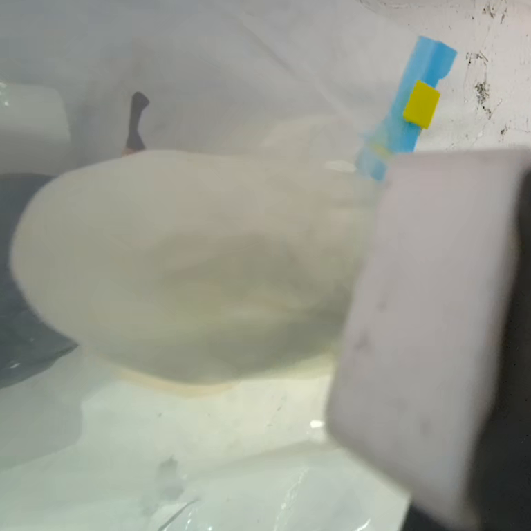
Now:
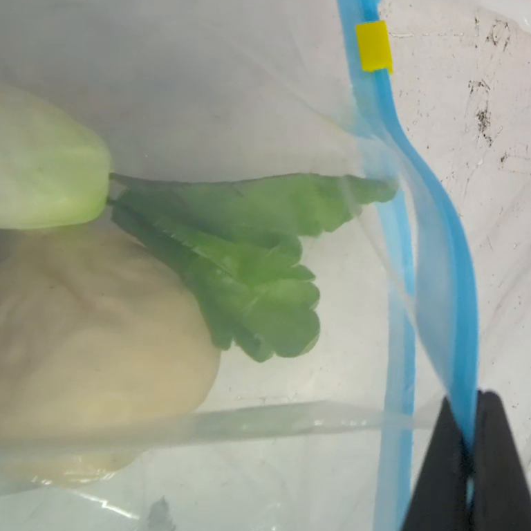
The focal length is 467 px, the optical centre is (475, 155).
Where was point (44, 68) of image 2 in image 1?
[41, 33]
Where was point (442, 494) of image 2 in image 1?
on the gripper
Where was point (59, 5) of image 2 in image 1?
out of view
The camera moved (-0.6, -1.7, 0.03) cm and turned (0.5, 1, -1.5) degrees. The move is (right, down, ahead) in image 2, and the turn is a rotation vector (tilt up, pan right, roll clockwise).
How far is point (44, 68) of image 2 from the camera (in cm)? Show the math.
In image 1: (41, 33)
Lens distortion: small, but non-square pixels can throw off triangulation
Depth ≈ 18.5 cm
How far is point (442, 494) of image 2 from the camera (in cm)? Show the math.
In image 1: it moves with the camera, so can't triangulate
Depth ≈ 6.8 cm
